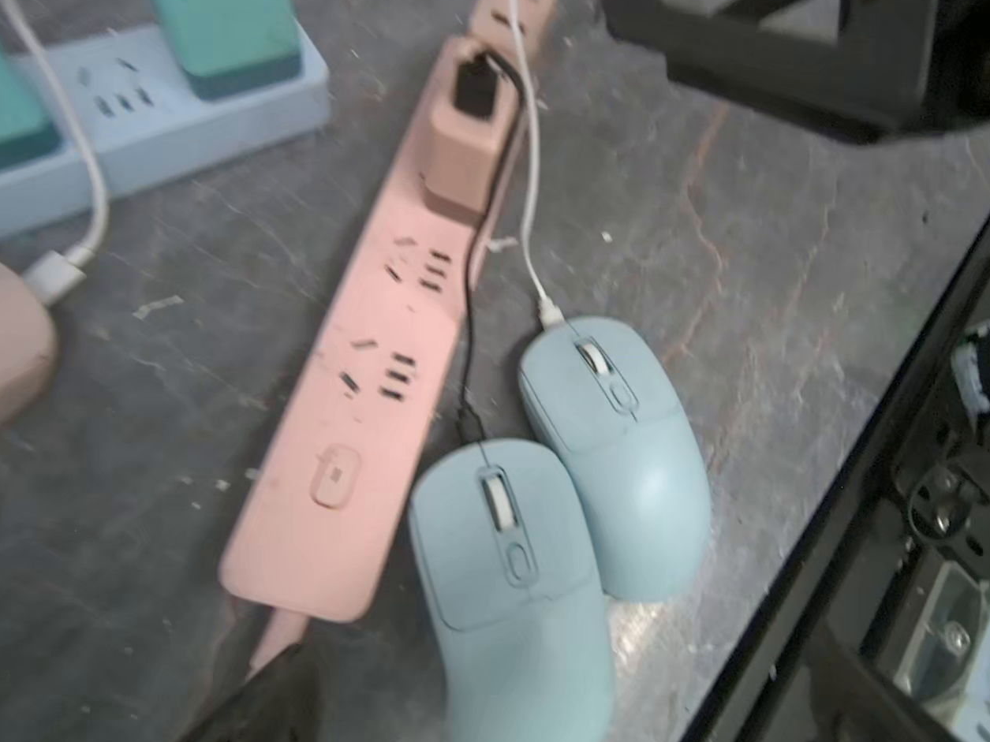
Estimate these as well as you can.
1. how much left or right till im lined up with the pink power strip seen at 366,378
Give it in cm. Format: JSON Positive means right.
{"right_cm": -6.8}
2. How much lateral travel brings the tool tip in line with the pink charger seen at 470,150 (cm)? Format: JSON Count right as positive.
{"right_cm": -3.0}
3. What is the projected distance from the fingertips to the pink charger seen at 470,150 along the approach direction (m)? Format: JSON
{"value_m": 0.126}
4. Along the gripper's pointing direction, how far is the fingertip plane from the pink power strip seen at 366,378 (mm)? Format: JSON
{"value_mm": 100}
